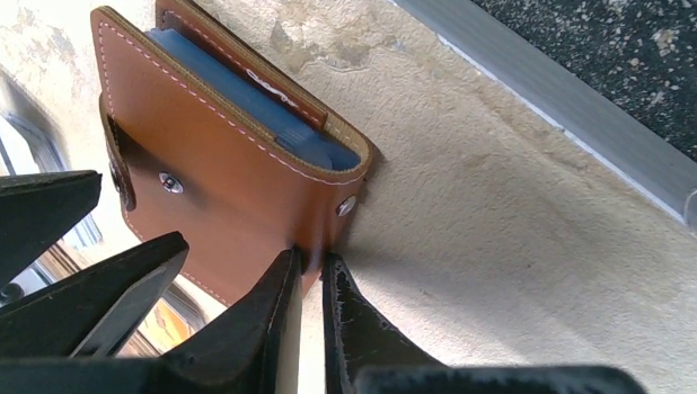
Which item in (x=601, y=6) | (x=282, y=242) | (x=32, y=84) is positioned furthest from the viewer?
(x=32, y=84)

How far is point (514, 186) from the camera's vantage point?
3.81 inches

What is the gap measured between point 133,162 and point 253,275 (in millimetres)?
52

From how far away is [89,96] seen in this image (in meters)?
0.206

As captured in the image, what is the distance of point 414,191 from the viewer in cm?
11.5

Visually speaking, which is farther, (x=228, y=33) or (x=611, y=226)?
(x=228, y=33)

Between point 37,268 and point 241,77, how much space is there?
0.495 m

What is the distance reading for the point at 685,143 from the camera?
89 mm

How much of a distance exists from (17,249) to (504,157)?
5.33 inches

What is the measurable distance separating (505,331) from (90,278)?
10.2 cm

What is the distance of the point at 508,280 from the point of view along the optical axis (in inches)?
4.43

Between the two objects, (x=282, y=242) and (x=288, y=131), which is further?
(x=282, y=242)

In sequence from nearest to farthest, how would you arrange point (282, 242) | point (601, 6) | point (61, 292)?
point (601, 6) → point (61, 292) → point (282, 242)

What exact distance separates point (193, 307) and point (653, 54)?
0.256m

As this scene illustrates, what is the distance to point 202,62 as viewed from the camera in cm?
12.1

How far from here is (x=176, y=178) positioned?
142 millimetres

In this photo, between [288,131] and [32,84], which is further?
[32,84]

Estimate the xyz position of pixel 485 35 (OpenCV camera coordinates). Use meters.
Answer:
(0.026, -0.031, 0.093)

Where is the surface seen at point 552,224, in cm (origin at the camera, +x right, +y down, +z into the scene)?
(4.0, 0.5, 9.6)

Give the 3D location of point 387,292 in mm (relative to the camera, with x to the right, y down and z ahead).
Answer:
(12, 28, 146)

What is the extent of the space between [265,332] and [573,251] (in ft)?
0.202

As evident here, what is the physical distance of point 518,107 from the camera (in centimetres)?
8.6

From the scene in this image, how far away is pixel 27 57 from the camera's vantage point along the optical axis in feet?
0.745
